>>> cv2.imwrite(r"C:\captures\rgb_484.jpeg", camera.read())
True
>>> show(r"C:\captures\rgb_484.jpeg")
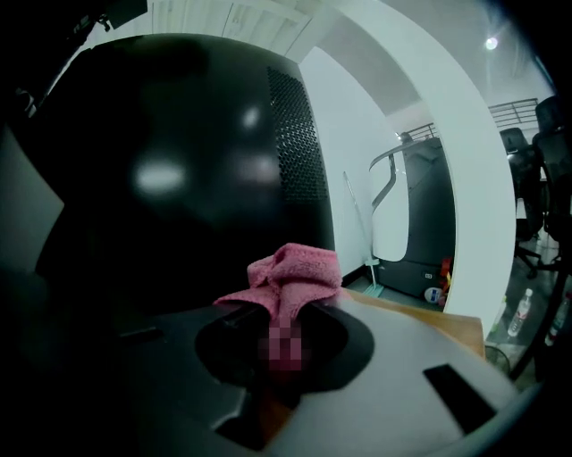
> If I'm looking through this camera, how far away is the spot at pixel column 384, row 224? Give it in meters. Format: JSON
{"value_m": 0.903}
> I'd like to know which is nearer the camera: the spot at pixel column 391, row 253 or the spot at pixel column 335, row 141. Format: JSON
{"value": "spot at pixel column 391, row 253"}
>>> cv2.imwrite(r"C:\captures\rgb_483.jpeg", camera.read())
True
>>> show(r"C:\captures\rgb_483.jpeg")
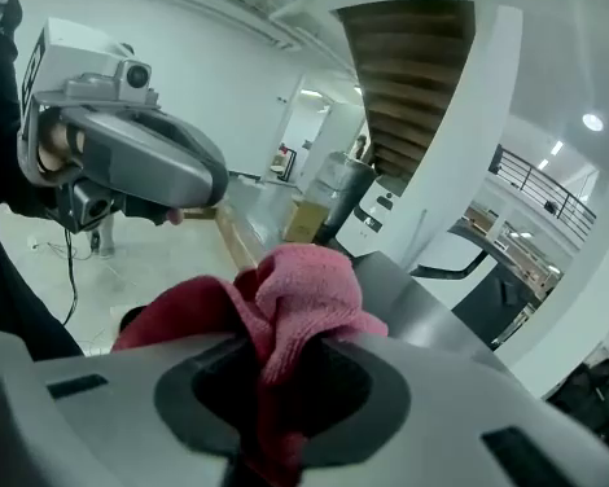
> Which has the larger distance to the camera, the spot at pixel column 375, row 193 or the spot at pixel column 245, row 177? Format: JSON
{"value": "spot at pixel column 245, row 177"}
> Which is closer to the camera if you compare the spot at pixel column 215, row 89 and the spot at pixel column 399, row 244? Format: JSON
{"value": "spot at pixel column 399, row 244"}
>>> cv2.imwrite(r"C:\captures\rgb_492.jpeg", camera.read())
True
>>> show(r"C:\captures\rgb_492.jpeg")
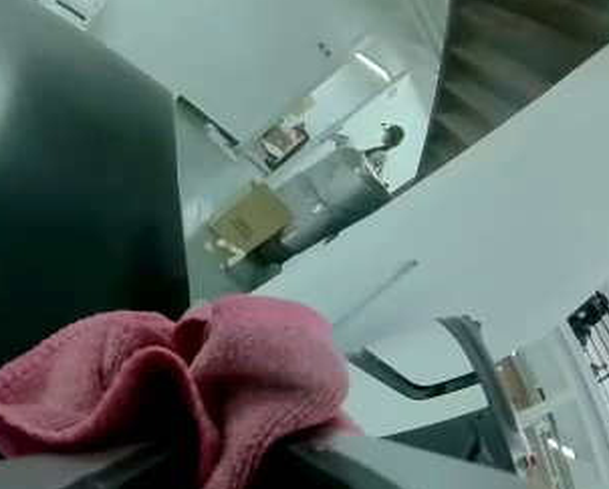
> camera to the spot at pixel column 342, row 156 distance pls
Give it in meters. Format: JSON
{"value_m": 2.375}
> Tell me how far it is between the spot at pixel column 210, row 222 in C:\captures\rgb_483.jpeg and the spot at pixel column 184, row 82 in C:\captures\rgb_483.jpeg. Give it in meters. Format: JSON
{"value_m": 2.027}
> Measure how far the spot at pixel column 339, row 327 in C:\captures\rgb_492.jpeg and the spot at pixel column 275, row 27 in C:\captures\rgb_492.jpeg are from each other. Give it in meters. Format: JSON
{"value_m": 3.144}
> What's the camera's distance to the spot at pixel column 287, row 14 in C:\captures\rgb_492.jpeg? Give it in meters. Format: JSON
{"value_m": 2.843}
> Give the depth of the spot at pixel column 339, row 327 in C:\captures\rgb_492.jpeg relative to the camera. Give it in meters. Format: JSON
{"value_m": 1.256}
